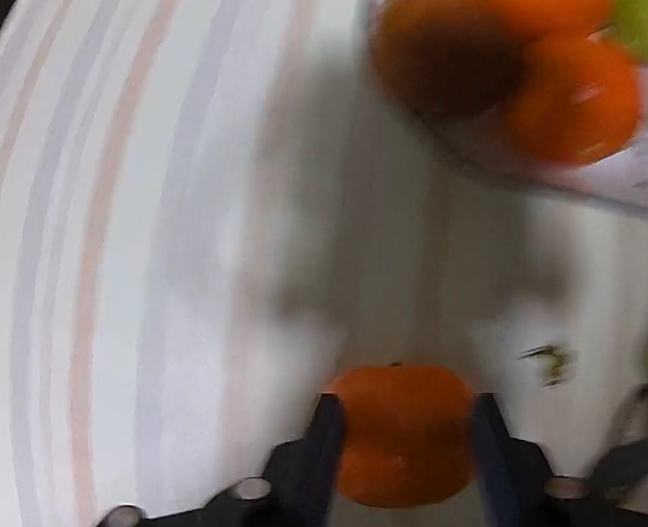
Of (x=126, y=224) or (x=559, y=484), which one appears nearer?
(x=559, y=484)

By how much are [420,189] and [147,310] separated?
13.2 cm

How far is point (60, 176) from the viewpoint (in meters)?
0.197

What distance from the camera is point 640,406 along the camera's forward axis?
0.547 feet

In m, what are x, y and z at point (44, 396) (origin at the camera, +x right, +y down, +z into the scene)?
(-0.146, 0.063, 0.185)

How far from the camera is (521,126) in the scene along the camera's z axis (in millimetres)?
139

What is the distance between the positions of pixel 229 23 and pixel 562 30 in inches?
6.26

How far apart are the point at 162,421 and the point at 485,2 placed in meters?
0.214

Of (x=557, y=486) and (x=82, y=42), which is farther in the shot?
(x=82, y=42)

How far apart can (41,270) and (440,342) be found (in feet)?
0.648

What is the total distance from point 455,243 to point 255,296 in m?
0.088

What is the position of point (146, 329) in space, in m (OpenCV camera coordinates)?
(-0.081, 0.028, 0.185)

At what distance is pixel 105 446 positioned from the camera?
180mm

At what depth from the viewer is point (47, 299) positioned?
190 mm

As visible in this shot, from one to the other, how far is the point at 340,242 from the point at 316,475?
4.36 inches

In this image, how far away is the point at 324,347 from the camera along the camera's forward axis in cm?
18.0

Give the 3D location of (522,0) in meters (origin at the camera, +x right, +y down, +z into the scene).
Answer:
(0.065, -0.096, 0.125)

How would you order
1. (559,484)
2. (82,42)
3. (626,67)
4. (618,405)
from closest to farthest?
(559,484) → (626,67) → (618,405) → (82,42)

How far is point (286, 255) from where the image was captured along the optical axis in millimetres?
185

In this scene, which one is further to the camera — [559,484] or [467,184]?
[467,184]

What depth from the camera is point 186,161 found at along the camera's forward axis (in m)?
0.193

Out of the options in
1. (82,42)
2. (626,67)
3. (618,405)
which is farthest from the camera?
(82,42)

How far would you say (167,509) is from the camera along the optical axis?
0.575 feet
